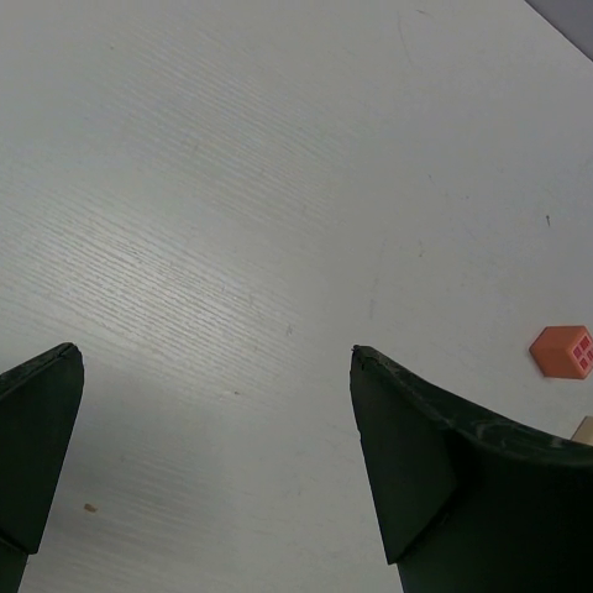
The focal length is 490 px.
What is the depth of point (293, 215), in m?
0.315
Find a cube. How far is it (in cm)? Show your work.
Position in the image: (566, 352)
Opposite edges: (565, 326), (565, 377)
Apparent size = 377 - 326 = 51 px
Physical size: about 3.9 cm
Depth = focal length * physical size / apparent size = 490 * 3.9 / 51 = 37.5 cm
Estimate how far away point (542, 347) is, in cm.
37.0
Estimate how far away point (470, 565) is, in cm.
7.7
